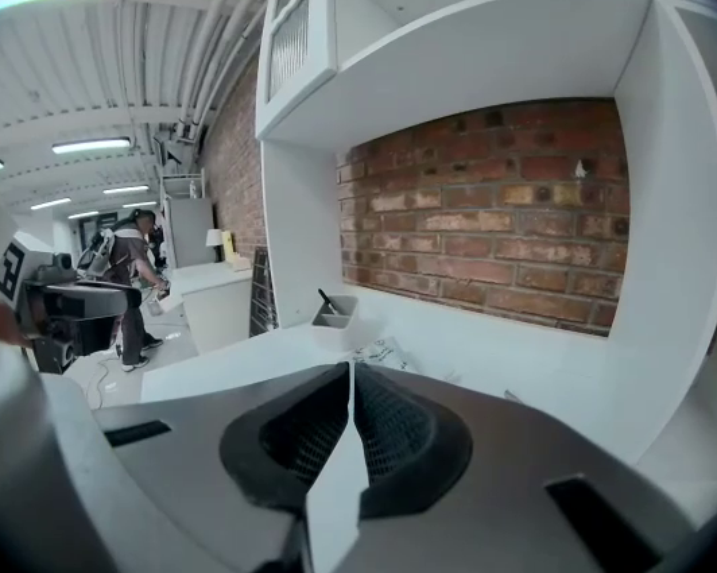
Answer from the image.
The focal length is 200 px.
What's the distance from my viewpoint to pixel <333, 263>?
around 63.7 centimeters
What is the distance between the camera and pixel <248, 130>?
around 108.6 centimeters
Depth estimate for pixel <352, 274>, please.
around 73.9 centimeters
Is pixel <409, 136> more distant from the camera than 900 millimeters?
no
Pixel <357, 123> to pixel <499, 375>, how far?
around 58.6 centimeters
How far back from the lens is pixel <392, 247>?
around 59.4 centimeters
